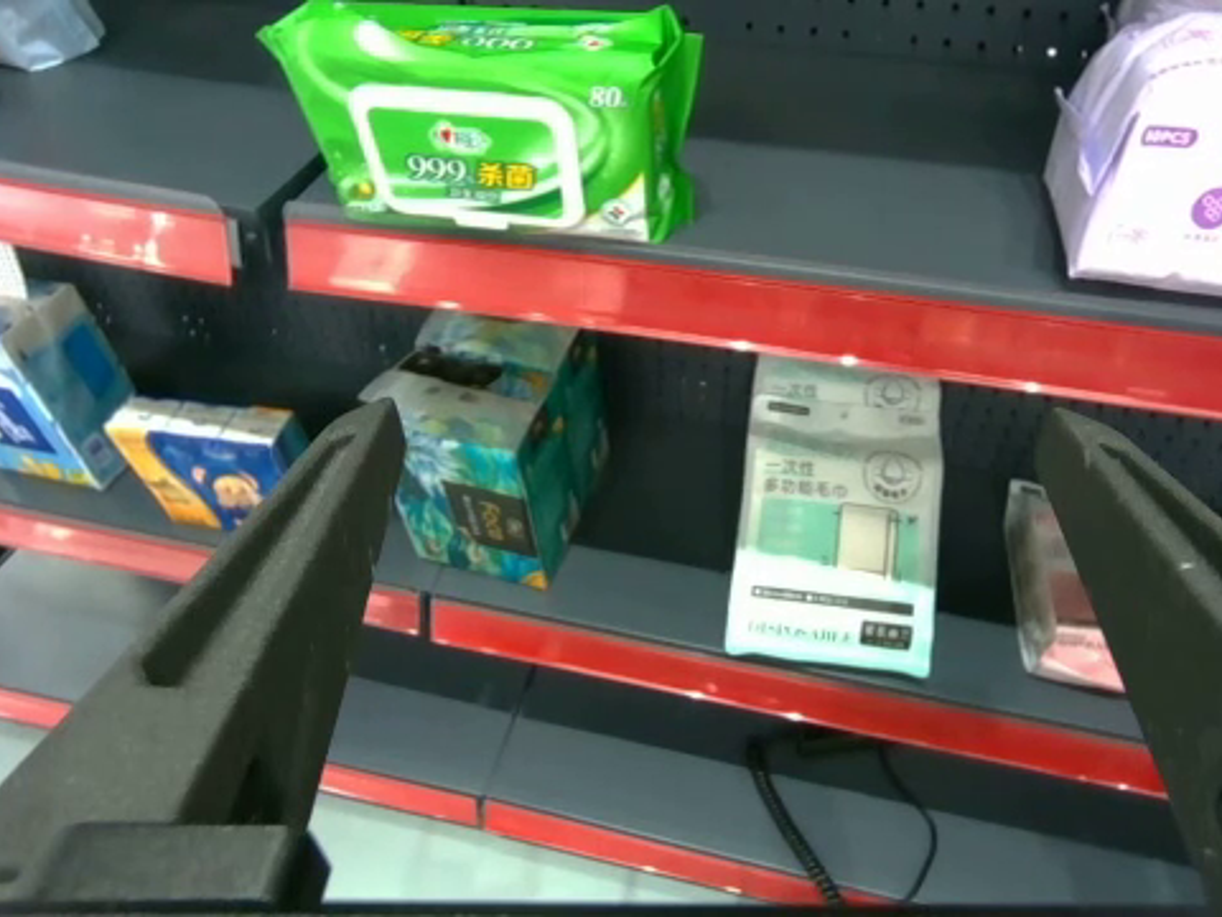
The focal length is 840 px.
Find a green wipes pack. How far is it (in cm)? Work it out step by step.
Pixel: (497, 115)
Endpoints: (307, 116), (686, 125)
Apparent size = √((686 − 307)² + (125 − 116)²) = 379 px
True size ≈ 18.9 cm
Distance = focal length × true size / apparent size = 840 × 18.9 / 379 = 41.9 cm
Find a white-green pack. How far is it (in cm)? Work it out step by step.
Pixel: (831, 602)
Endpoints: (745, 506), (938, 527)
Apparent size = √((938 − 745)² + (527 − 506)²) = 194 px
True size ≈ 16.4 cm
Distance = focal length × true size / apparent size = 840 × 16.4 / 194 = 71.0 cm
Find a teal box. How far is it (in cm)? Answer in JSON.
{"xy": [11, 357], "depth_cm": 68.3}
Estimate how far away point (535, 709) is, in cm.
101.3
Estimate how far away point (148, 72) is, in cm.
57.6
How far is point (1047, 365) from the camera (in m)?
0.422
